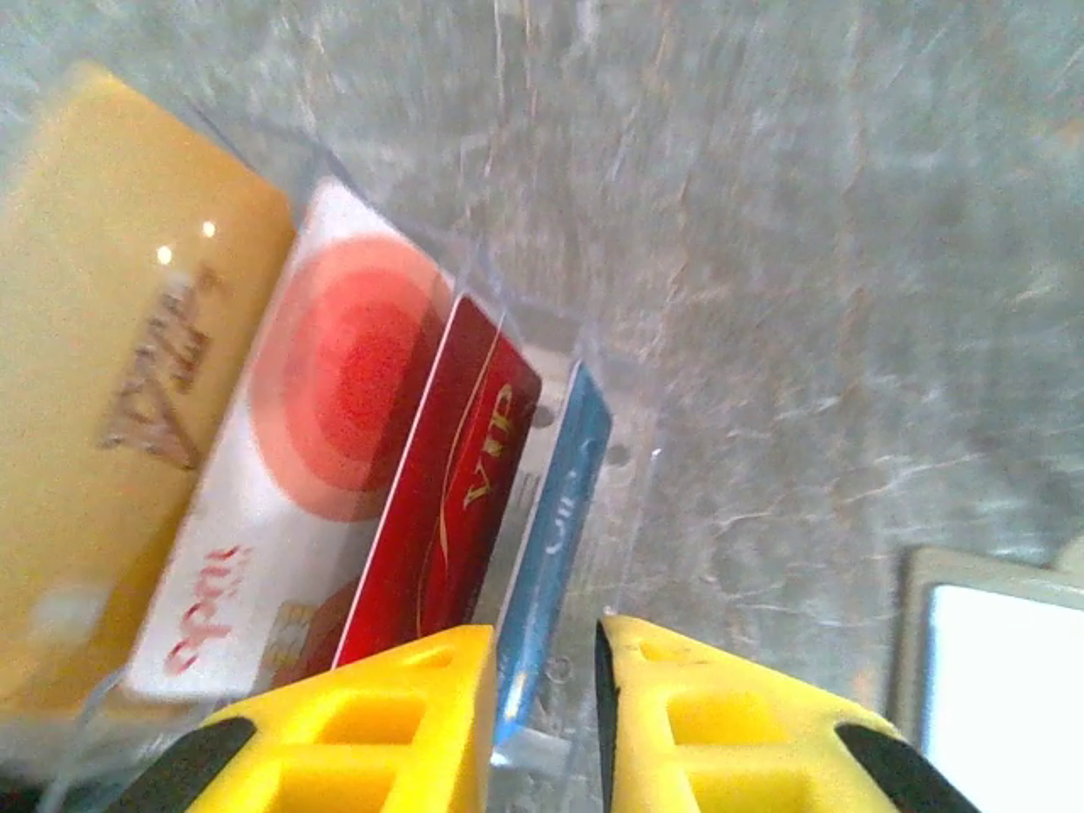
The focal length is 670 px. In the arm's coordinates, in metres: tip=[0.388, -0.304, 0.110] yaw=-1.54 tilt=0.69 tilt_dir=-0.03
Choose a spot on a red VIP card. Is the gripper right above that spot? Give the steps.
Red VIP card: pixel (449, 492)
Spot straight below the gripper: (535, 624)
Gap right in the image ≈ -0.017 m
Gap up in the image ≈ 0.028 m
Image right, in the arm's axes = (cos(yaw), sin(yaw)) = (cos(-1.54), sin(-1.54)) = (0.031, -1.000)
Image up, in the arm's axes = (-sin(yaw), cos(yaw)) = (1.000, 0.031)
Move = gap right * image right + gap up * image up = -0.017 * (0.031, -1.000) + 0.028 * (1.000, 0.031) = (0.027, 0.018) m
Goal = tip + move = (0.388, -0.304) + (0.027, 0.018) = (0.415, -0.286) m
Length of the move = sqrt(0.027^2 + 0.018^2) = 0.032 m
Lined up (within 0.02 m)? 0.032 >= 0.02, so no
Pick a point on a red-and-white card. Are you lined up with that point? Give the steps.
Red-and-white card: pixel (322, 424)
Spot straight below the gripper: (535, 624)
Gap right in the image ≈ -0.037 m
Gap up in the image ≈ 0.036 m
Image right, in the arm's axes = (cos(yaw), sin(yaw)) = (cos(-1.54), sin(-1.54)) = (0.031, -1.000)
Image up, in the arm's axes = (-sin(yaw), cos(yaw)) = (1.000, 0.031)
Move = gap right * image right + gap up * image up = -0.037 * (0.031, -1.000) + 0.036 * (1.000, 0.031) = (0.035, 0.038) m
Goal = tip + move = (0.388, -0.304) + (0.035, 0.038) = (0.423, -0.266) m
Length of the move = sqrt(0.035^2 + 0.038^2) = 0.052 m
Lined up (within 0.02 m)? 0.052 >= 0.02, so no
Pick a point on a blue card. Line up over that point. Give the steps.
Blue card: pixel (559, 492)
Spot straight below the gripper: (535, 624)
Gap right in the image ≈ 0.006 m
Gap up in the image ≈ 0.029 m
Image right, in the arm's axes = (cos(yaw), sin(yaw)) = (cos(-1.54), sin(-1.54)) = (0.031, -1.000)
Image up, in the arm's axes = (-sin(yaw), cos(yaw)) = (1.000, 0.031)
Move = gap right * image right + gap up * image up = 0.006 * (0.031, -1.000) + 0.029 * (1.000, 0.031) = (0.029, -0.005) m
Goal = tip + move = (0.388, -0.304) + (0.029, -0.005) = (0.417, -0.309) m
Length of the move = sqrt(0.029^2 + (-0.005)^2) = 0.029 m
Lined up before moving (within 0.02 m)? 0.029 >= 0.02, so no
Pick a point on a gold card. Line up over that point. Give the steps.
Gold card: pixel (119, 373)
Spot straight below the gripper: (535, 624)
Gap right in the image ≈ -0.060 m
Gap up in the image ≈ 0.040 m
Image right, in the arm's axes = (cos(yaw), sin(yaw)) = (cos(-1.54), sin(-1.54)) = (0.031, -1.000)
Image up, in the arm's axes = (-sin(yaw), cos(yaw)) = (1.000, 0.031)
Move = gap right * image right + gap up * image up = -0.060 * (0.031, -1.000) + 0.040 * (1.000, 0.031) = (0.038, 0.061) m
Goal = tip + move = (0.388, -0.304) + (0.038, 0.061) = (0.426, -0.243) m
Length of the move = sqrt(0.038^2 + 0.061^2) = 0.072 m
Lined up before moving (within 0.02 m)? 0.072 >= 0.02, so no
